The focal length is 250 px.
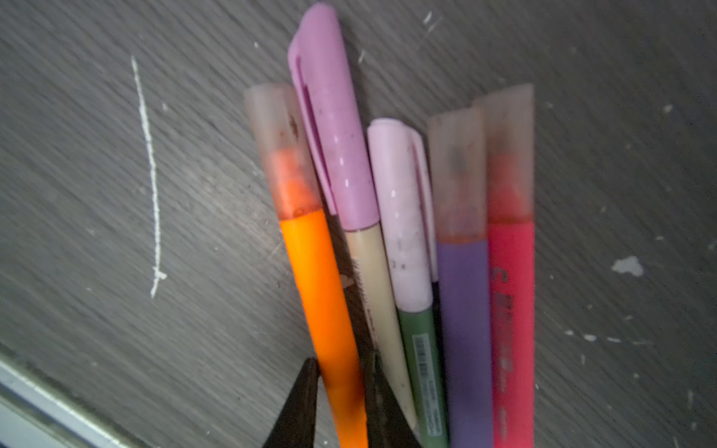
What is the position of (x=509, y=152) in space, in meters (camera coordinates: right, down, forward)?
(0.048, -0.020, 0.072)

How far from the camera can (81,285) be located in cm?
10.0

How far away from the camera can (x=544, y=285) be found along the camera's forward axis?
9.2 centimetres

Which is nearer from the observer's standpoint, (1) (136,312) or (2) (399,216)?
(2) (399,216)

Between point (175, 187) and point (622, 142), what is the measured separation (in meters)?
0.151

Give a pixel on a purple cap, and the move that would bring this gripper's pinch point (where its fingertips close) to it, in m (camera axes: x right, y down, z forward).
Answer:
[330, 117], offset (-0.003, -0.080, -0.023)

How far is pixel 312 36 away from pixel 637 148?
0.353ft

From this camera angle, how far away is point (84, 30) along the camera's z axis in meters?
0.080

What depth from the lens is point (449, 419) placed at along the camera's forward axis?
9.4 cm

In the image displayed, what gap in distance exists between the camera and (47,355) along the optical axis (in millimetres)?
108

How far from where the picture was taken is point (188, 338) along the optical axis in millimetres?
103

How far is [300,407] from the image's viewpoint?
68mm

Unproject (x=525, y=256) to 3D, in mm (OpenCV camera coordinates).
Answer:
(56, 9, 77)

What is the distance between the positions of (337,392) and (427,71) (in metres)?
0.104

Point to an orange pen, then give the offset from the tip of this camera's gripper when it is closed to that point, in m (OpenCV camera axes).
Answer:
(310, 271), offset (-0.009, -0.037, -0.016)

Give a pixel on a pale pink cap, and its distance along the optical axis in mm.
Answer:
(403, 213), 76 mm

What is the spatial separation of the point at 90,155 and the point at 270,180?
0.224ft

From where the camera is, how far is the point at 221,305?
0.326 ft

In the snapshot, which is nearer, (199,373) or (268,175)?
(268,175)

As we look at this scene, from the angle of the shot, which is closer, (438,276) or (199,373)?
(438,276)
